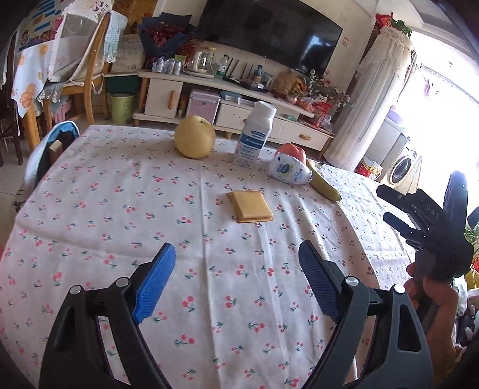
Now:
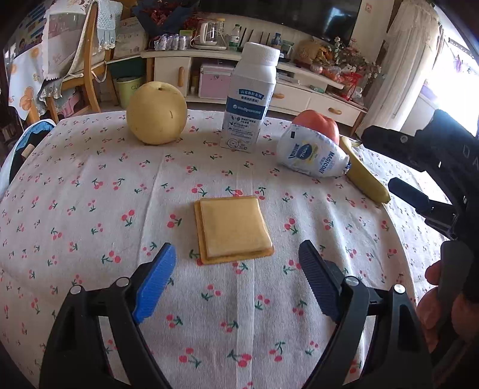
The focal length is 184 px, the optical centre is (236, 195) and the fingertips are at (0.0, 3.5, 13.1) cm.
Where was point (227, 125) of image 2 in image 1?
[240, 150]
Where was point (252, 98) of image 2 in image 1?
[258, 136]
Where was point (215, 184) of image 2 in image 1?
[236, 185]
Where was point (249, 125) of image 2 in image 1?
[253, 151]
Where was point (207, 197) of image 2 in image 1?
[235, 190]
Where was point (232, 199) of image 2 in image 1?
[249, 192]
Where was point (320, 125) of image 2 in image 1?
[294, 153]
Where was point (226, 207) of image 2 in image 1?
[247, 195]
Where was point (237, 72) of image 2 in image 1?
[251, 119]
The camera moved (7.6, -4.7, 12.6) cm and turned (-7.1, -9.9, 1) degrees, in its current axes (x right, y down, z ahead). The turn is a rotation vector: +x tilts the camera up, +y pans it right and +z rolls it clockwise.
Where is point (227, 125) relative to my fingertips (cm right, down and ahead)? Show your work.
In image 1: (240, 150)
Lens distortion: small
With the camera's turn undone = (240, 150) rotated by (7.1, 9.9, -1) degrees = (272, 123)
Parallax in x = 272 - 227 = 45 px
Pixels from centre = 272 - 236 = 36 px
Depth = (focal length * move right - pixels from centre * move ahead) / parallax = (184 * 7.6 - 36 * 12.6) / 45 = (1398.4 - 453.6) / 45 = 944.8 / 45 = 21.0 cm
Right of the camera: about -1.1 cm
Down from the camera: about -8.5 cm
From the fingertips = (right, down, depth) - fingertips = (-1.1, -8.5, 21.0) - (0.0, 3.5, 13.1) = (-1.1, -12.0, 7.9) cm
If I closed now, would that point be between the fingertips? no
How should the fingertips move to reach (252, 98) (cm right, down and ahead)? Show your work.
In image 1: (258, 136)
Lens distortion: large, but it mostly cancels out here
With the camera's turn undone = (258, 136) rotated by (7.1, 9.9, -1) degrees = (292, 106)
Parallax in x = 292 - 252 = 40 px
Pixels from centre = 292 - 236 = 56 px
Depth = (focal length * move right - pixels from centre * move ahead) / parallax = (184 * 7.6 - 56 * 12.6) / 40 = (1398.4 - 705.6) / 40 = 692.8 / 40 = 17.3 cm
Right of the camera: about 1.7 cm
Down from the camera: about -10.1 cm
From the fingertips = (right, down, depth) - fingertips = (1.7, -10.1, 17.3) - (0.0, 3.5, 13.1) = (1.7, -13.6, 4.2) cm
If I closed now, would that point be between the fingertips? no
